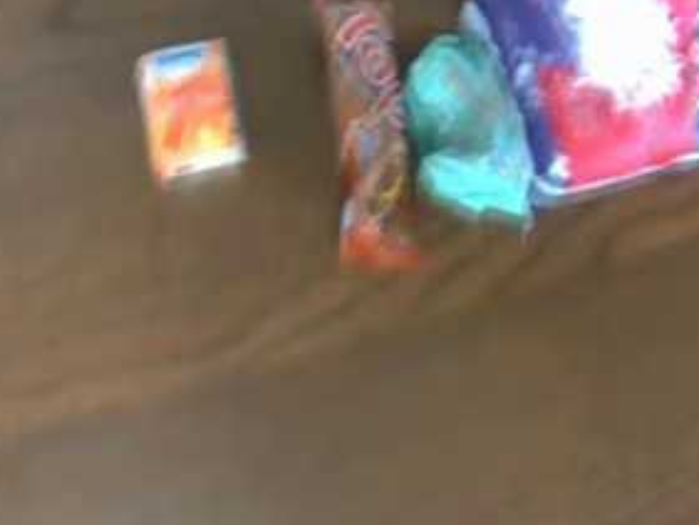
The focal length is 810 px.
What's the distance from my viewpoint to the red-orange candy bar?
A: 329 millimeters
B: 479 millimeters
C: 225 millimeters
B
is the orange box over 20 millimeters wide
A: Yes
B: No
A
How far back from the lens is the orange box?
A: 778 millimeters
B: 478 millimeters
B
